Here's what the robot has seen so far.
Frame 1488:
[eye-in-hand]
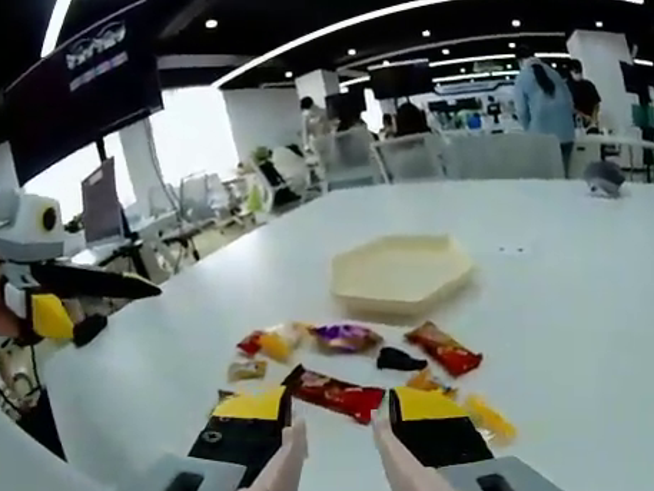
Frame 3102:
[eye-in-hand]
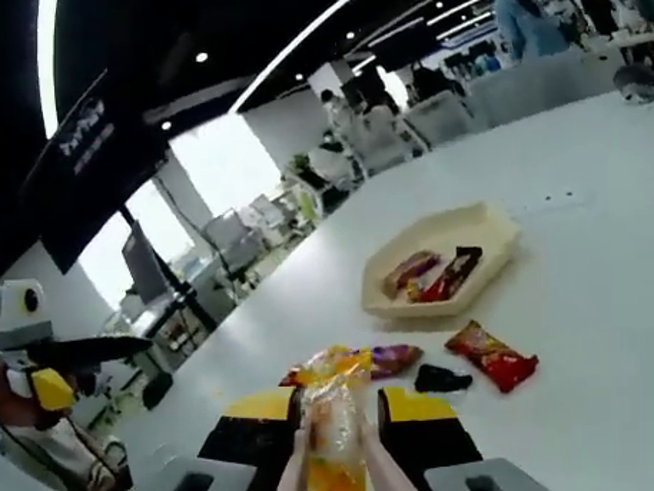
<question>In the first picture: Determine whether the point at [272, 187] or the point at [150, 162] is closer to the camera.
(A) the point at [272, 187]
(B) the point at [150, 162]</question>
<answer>A</answer>
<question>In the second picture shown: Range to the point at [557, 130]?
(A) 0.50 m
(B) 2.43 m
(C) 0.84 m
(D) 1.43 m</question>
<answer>A</answer>
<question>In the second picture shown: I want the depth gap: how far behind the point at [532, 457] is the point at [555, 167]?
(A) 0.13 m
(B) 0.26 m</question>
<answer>B</answer>
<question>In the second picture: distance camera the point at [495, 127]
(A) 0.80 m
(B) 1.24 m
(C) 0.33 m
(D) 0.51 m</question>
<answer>A</answer>
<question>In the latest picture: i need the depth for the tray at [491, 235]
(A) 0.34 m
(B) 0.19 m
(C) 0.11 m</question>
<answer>A</answer>
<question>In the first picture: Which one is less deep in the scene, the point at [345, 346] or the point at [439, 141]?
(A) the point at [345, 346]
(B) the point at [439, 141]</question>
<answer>A</answer>
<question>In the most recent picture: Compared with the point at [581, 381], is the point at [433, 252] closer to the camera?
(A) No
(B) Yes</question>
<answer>A</answer>
